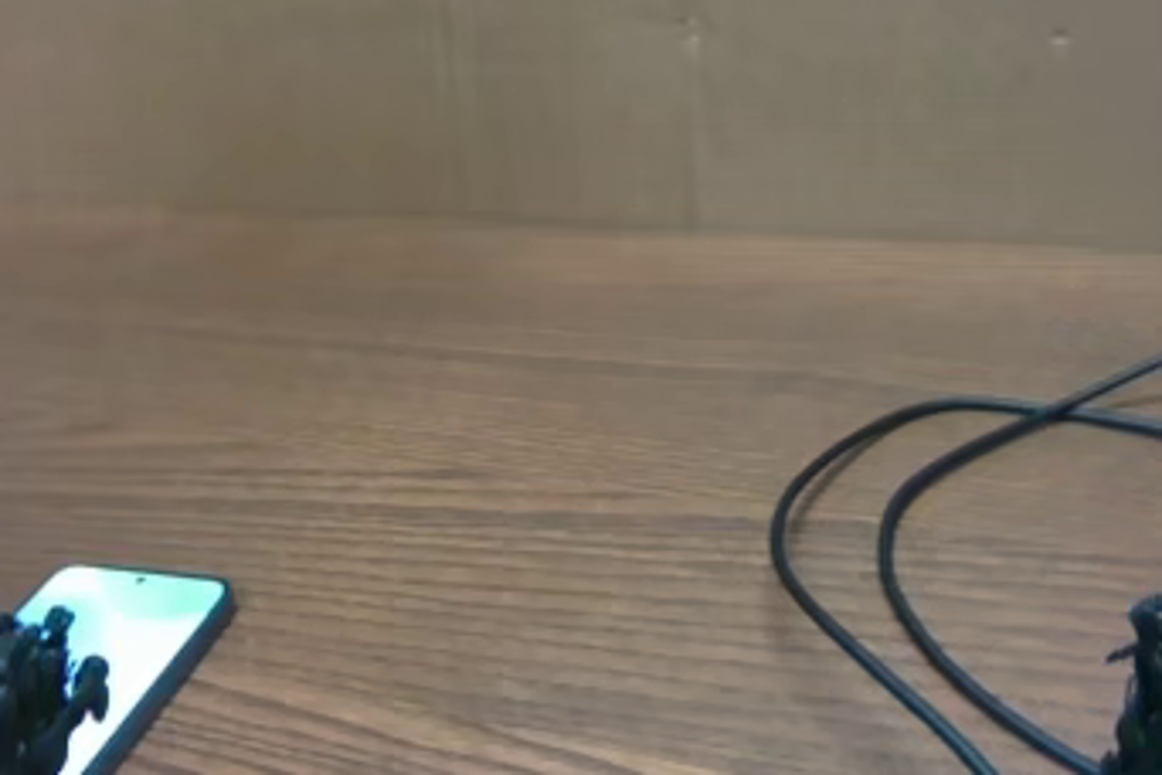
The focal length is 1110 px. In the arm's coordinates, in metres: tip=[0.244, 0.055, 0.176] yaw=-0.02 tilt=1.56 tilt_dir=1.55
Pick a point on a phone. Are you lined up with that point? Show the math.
Phone: pixel (154, 613)
Where the gripper would land if lowered straight down: below the image
Offset right in the image ≈ -0.168 m
Offset up in the image ≈ 0.220 m
Image right, in the arm's axes = (cos(yaw), sin(yaw)) = (cos(-0.02), sin(-0.02)) = (1.000, -0.020)
Image up, in the arm's axes = (-sin(yaw), cos(yaw)) = (0.020, 1.000)
Move = offset right × image right + offset up × image up = -0.168 × (1.000, -0.020) + 0.220 × (0.020, 1.000) = (-0.164, 0.223) m
Goal = tip + move = (0.244, 0.055) + (-0.164, 0.223) = (0.080, 0.278) m
Length of the move = √((-0.164)² + 0.223²) = 0.277 m
Lined up (within 0.02 m)? 0.277 ≥ 0.02, so no
